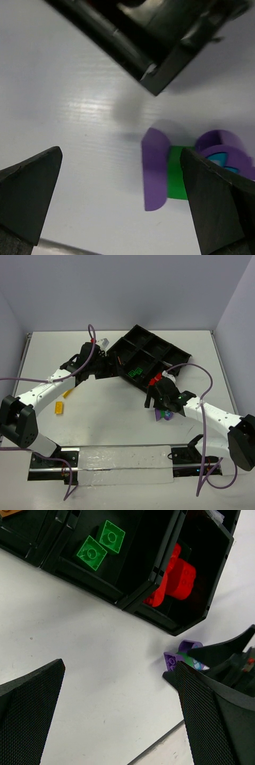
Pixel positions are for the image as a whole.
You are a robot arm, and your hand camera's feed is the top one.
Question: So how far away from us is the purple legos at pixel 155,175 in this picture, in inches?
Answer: 6.4 inches

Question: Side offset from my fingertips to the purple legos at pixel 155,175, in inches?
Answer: Right by 1.1 inches

